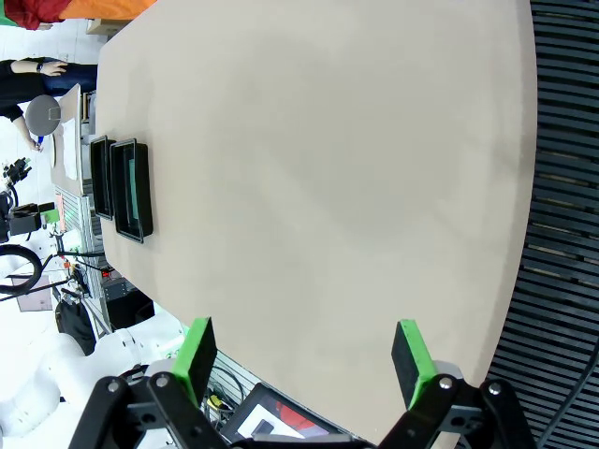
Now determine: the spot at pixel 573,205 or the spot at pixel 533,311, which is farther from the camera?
The spot at pixel 533,311.
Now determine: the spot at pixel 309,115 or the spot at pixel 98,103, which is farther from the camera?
The spot at pixel 98,103.
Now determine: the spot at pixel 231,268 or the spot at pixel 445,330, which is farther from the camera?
The spot at pixel 231,268.
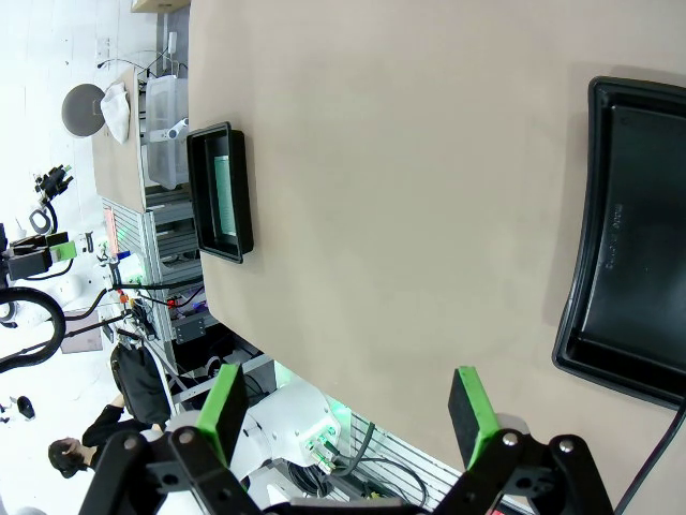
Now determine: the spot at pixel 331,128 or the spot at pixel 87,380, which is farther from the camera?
The spot at pixel 87,380.
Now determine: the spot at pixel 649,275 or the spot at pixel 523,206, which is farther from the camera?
The spot at pixel 523,206.
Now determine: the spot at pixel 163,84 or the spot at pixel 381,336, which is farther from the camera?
The spot at pixel 163,84.
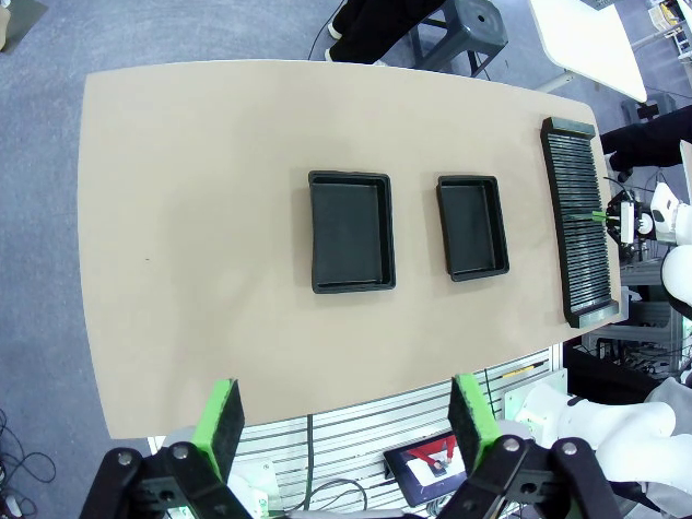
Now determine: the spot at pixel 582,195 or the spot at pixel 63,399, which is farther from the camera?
The spot at pixel 63,399.
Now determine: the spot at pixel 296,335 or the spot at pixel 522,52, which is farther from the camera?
The spot at pixel 522,52.
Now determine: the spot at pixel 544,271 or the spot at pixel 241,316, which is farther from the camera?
The spot at pixel 544,271.
